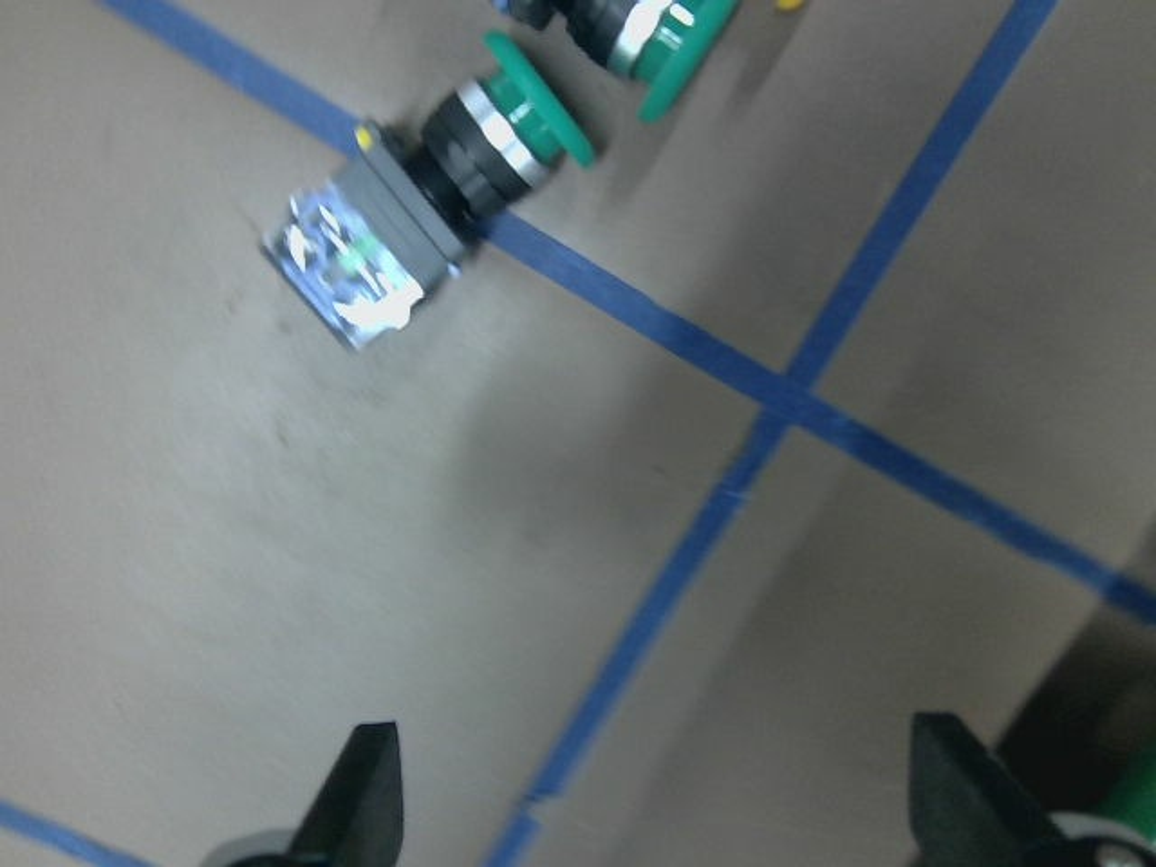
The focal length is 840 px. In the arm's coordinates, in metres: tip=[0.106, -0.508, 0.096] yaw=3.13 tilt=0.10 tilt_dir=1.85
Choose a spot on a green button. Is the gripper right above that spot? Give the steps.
Green button: at (488, 147)
Where the gripper would land: (615, 551)
Error right in the image ~ -0.031 m
Error up in the image ~ 0.118 m
Image right, in the arm's axes = (cos(yaw), sin(yaw)) = (cos(3.13), sin(3.13)) = (-1.000, 0.012)
Image up, in the arm's axes = (-sin(yaw), cos(yaw)) = (-0.012, -1.000)
Move = error right * image right + error up * image up = -0.031 * (-1.000, 0.012) + 0.118 * (-0.012, -1.000) = (0.030, -0.118) m
Goal = tip + move = (0.106, -0.508) + (0.030, -0.118) = (0.136, -0.626) m
Distance to move = sqrt(0.030**2 + (-0.118)**2) = 0.122 m
Lined up (within 0.02 m)? 0.122 >= 0.02, so no
